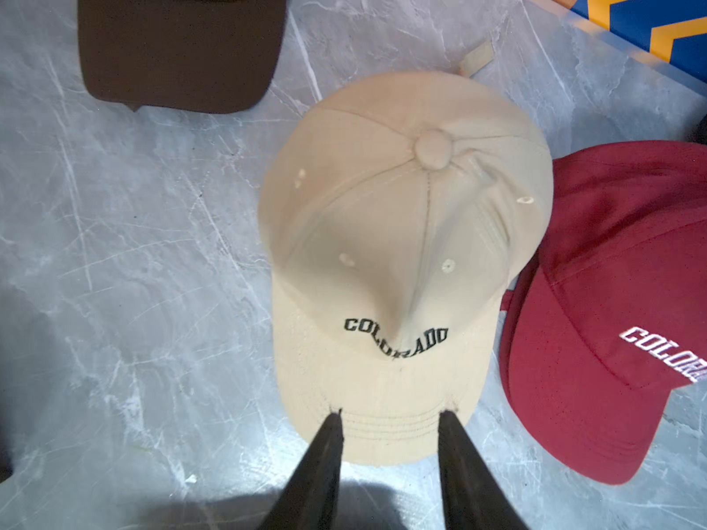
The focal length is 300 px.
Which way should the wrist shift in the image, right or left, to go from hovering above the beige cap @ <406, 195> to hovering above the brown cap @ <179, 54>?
Left
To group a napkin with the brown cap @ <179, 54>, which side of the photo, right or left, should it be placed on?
Left
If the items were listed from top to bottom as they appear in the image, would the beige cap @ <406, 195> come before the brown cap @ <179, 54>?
No
